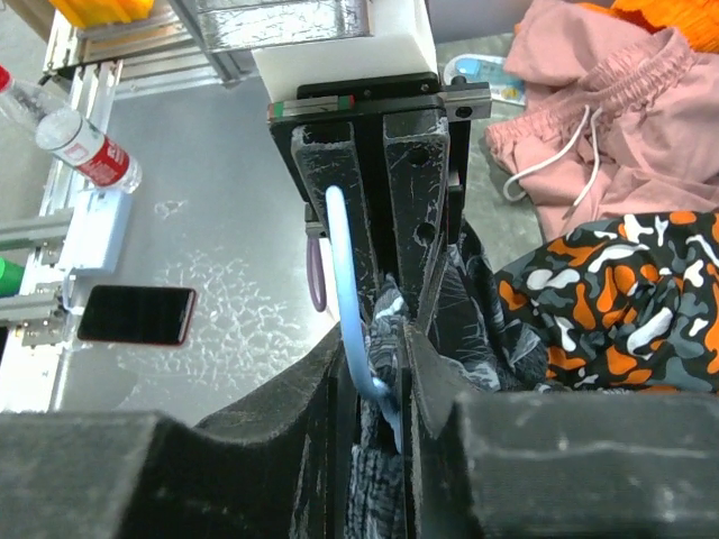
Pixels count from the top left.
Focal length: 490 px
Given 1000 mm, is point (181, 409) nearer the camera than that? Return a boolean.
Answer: true
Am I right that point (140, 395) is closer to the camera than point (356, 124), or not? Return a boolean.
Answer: false
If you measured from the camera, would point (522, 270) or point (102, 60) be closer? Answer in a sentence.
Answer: That's point (522, 270).
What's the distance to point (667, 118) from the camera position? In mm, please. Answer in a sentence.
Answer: Its depth is about 479 mm.
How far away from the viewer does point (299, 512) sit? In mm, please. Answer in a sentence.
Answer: I'd say 64 mm.
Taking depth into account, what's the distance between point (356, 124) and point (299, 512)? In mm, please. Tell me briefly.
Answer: About 130 mm, straight-line.
